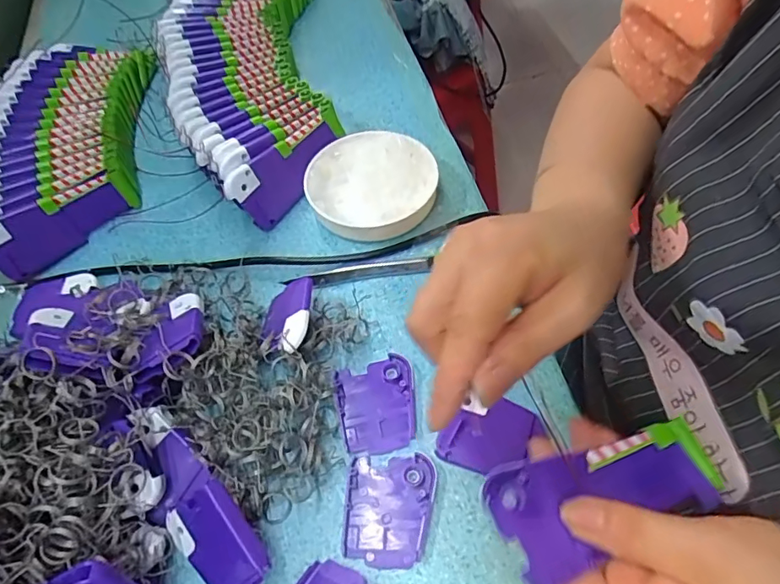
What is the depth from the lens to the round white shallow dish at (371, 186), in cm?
41.0
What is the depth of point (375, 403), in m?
0.329
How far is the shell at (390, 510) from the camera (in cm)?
29.8
